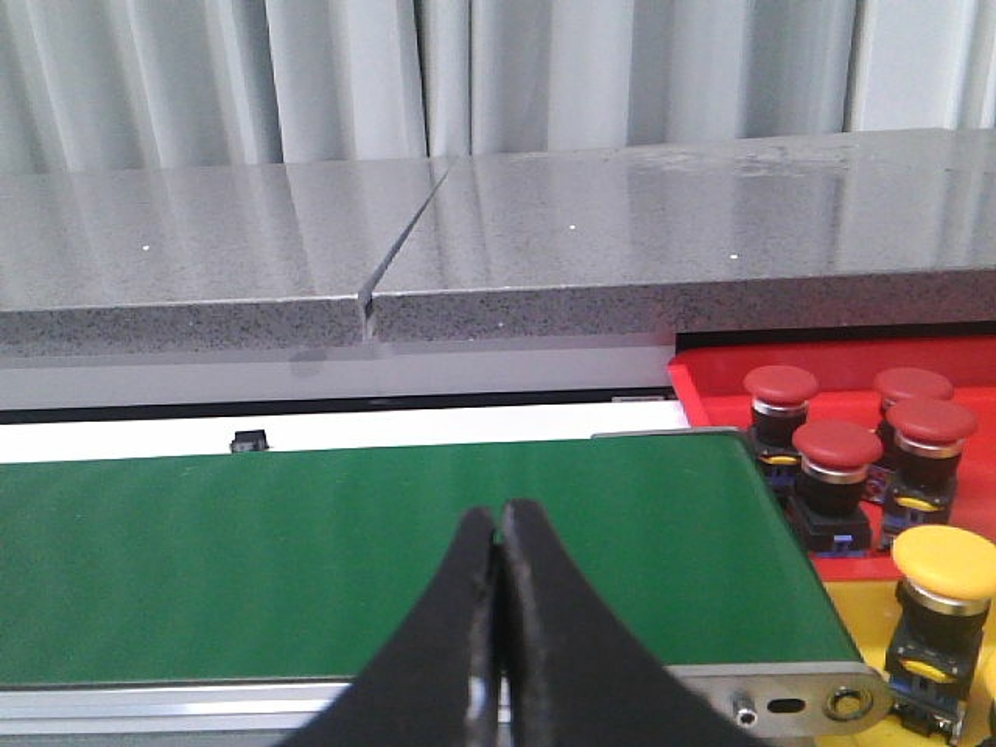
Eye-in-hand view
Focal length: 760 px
If every pixel's y were replaced by height minus y, which side would the red button at (775, 385) land on, left or right?
right

After the wrist spins the camera 360 degrees about its viewing axis, where does the red button at (775, 385) appear, right or left?
right

For the red button at (775, 385) and the yellow button at (950, 561) to be equally far from the camera by moving only the red button at (775, 385), should the red button at (775, 385) go away from the camera or toward the camera?
toward the camera

In the picture, is moving to the red tray at (707, 377) from the centre a move away from or towards the left edge?
away from

Suppose a cable pulls the red button at (775, 385) and the yellow button at (950, 561) toward the lens at the same speed. Does the yellow button at (950, 561) arrive first?
yes

